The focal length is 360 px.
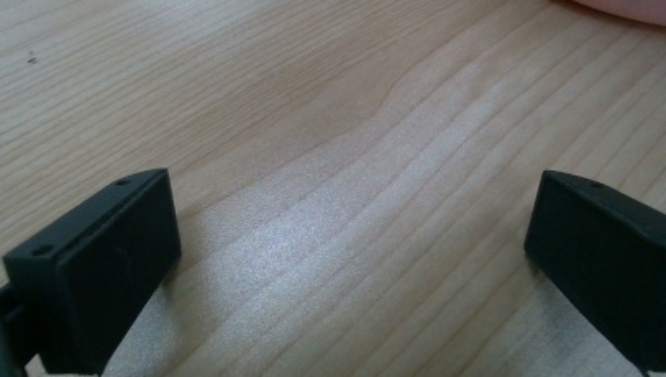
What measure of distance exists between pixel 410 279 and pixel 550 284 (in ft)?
0.125

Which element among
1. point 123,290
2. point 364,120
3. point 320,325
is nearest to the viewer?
point 123,290

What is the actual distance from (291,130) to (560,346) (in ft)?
0.314

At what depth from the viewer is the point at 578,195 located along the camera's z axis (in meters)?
0.074

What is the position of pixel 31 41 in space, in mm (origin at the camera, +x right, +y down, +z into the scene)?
(-107, -52, 125)

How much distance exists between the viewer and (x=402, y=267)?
0.098 meters

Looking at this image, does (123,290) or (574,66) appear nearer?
(123,290)

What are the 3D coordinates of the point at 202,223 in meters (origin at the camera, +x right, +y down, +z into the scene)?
(-0.037, 0.010, 0.101)

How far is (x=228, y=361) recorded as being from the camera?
8.8cm

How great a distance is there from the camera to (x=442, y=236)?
0.333 ft

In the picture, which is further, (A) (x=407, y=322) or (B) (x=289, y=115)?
(B) (x=289, y=115)

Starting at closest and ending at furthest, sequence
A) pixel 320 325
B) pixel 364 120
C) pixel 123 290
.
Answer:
pixel 123 290, pixel 320 325, pixel 364 120

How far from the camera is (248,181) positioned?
0.351 ft

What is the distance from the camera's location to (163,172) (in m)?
0.080

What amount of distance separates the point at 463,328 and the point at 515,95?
0.260 ft

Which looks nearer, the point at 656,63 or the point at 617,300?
the point at 617,300

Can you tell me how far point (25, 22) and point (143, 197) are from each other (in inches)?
4.39

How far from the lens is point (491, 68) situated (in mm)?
126

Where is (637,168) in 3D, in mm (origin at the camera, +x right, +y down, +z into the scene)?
(95, -6, 112)

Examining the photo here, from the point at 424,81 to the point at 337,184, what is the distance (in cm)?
4.9

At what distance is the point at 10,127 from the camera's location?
0.112 meters

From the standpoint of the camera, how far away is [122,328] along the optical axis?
0.066 m

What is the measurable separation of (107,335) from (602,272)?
0.093 meters
